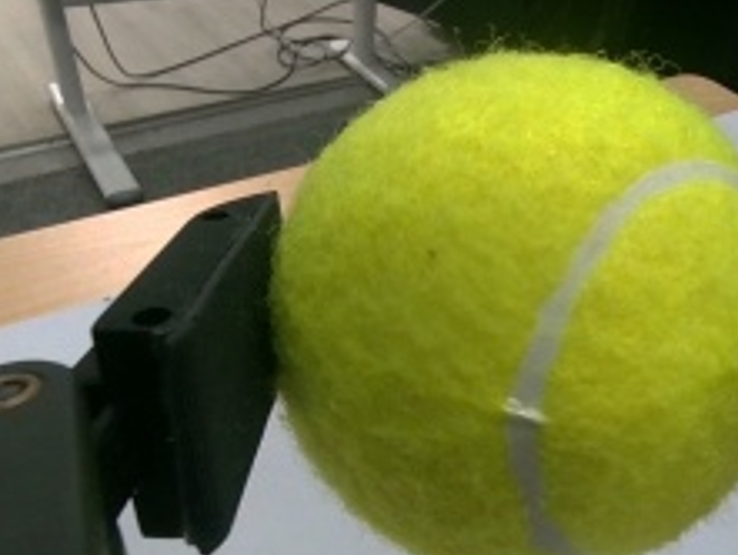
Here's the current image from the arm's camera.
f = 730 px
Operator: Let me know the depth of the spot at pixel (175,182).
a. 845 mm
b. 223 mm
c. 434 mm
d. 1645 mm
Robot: d
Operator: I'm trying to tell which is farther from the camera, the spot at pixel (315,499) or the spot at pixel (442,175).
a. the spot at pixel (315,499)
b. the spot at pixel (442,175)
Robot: a
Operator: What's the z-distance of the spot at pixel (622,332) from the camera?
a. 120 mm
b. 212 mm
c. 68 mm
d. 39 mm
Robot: c
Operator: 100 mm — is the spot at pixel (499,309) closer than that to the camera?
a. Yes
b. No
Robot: a
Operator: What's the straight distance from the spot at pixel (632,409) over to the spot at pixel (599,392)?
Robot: 4 mm
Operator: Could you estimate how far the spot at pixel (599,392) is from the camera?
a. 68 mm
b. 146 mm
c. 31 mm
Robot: a
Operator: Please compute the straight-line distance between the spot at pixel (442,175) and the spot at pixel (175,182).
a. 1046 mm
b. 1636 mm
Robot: b
